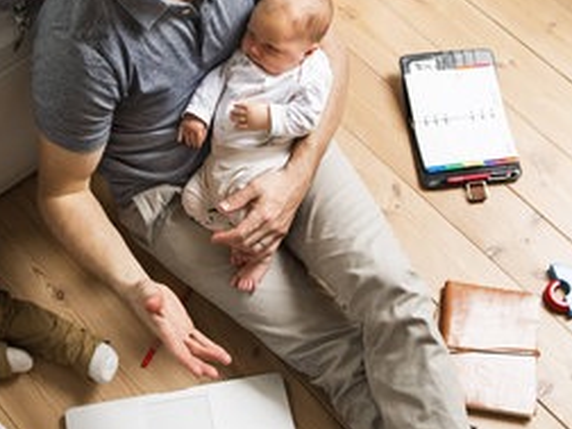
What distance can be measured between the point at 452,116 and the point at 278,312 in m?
0.55

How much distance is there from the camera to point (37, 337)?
1.57 meters

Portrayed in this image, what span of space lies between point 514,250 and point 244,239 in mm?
551

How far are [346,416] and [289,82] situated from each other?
49cm

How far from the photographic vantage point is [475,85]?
1.91 metres

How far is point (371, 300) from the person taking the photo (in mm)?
1496

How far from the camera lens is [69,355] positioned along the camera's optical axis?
1.56 meters

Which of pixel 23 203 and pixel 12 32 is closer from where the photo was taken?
pixel 12 32

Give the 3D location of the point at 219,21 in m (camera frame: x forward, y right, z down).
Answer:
(1.40, -0.09, -0.26)

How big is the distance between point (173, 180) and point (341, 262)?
0.27 meters

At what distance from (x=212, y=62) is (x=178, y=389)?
1.67ft

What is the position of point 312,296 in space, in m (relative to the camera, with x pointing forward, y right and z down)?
(1.58, 0.04, 0.12)

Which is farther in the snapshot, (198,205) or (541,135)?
(541,135)

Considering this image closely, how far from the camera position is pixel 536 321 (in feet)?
5.51

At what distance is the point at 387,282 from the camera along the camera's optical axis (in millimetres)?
1486

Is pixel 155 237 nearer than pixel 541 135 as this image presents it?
Yes

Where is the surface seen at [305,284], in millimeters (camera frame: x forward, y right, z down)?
(1594, 28, 107)

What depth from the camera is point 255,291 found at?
5.02 feet

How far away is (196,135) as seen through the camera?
4.73 feet

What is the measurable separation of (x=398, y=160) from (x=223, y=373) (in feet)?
1.67

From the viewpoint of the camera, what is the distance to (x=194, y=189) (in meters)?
1.51
